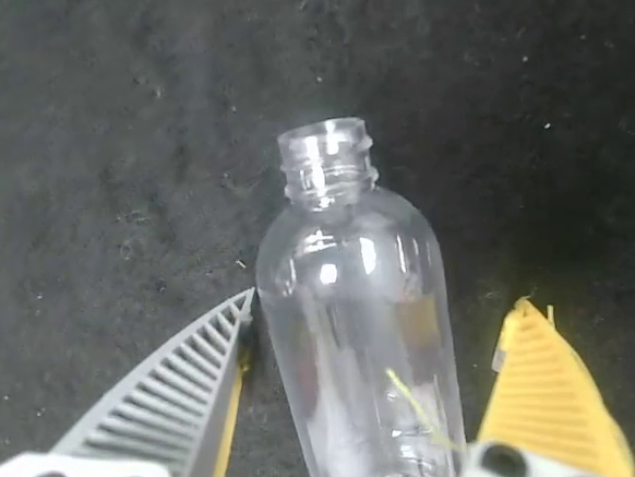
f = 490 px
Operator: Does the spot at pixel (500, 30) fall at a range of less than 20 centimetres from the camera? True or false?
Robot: true
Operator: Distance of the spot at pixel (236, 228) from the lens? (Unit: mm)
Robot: 135
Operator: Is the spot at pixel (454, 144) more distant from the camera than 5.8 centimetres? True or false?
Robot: true
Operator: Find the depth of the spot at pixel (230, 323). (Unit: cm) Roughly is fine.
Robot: 12
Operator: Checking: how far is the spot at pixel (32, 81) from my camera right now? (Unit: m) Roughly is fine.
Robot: 0.13
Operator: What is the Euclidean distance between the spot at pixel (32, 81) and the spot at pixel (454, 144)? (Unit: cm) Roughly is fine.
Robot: 11
